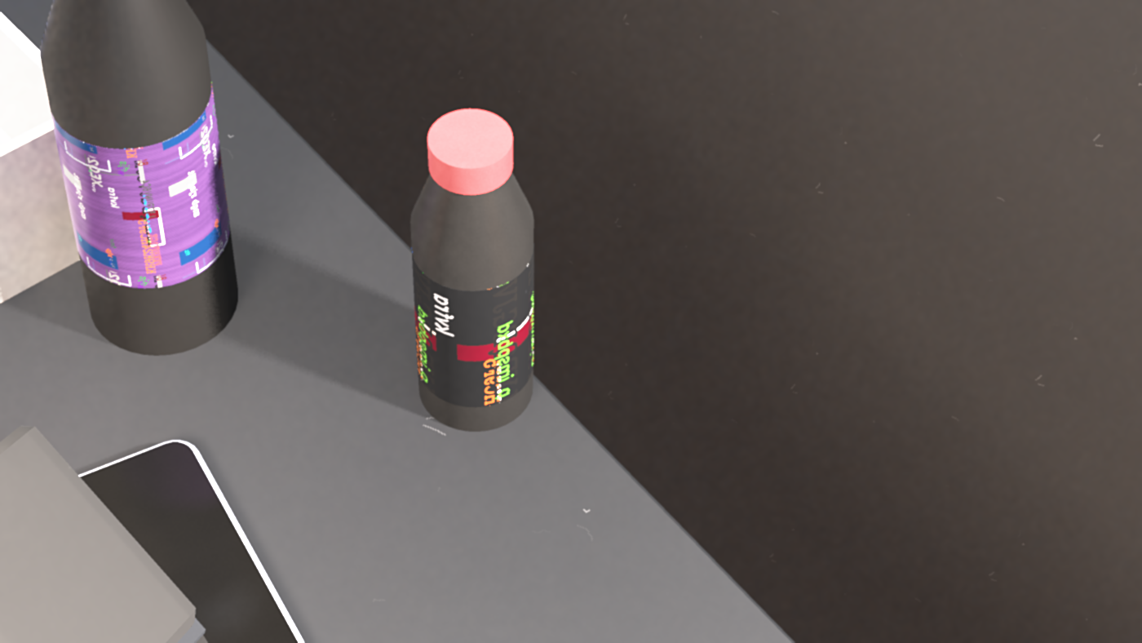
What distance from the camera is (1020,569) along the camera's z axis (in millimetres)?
1289

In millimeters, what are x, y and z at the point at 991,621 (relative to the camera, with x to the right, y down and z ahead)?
(227, 162, 1339)

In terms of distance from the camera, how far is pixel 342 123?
1766 mm

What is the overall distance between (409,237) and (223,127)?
69.1cm

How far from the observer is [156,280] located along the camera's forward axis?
953mm

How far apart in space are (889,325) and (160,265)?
46.7cm

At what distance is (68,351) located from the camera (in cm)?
98.7

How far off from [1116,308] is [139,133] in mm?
464

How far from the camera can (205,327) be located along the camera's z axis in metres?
0.984

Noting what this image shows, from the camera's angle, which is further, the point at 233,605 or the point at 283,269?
the point at 283,269

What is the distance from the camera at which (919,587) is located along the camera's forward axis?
4.549 ft

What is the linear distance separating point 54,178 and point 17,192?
0.017 meters

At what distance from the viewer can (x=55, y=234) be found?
39.39 inches

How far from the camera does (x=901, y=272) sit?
1.252 metres

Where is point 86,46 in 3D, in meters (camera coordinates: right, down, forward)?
(-0.171, -0.097, 0.873)

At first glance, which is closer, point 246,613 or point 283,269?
point 246,613

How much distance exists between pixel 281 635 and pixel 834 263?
0.499m

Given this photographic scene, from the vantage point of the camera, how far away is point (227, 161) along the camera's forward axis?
105.8 cm

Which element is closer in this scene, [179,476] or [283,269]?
[179,476]

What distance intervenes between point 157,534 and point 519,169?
2.225ft

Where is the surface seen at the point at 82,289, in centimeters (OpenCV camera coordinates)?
(-19.9, -1.3, 100.9)
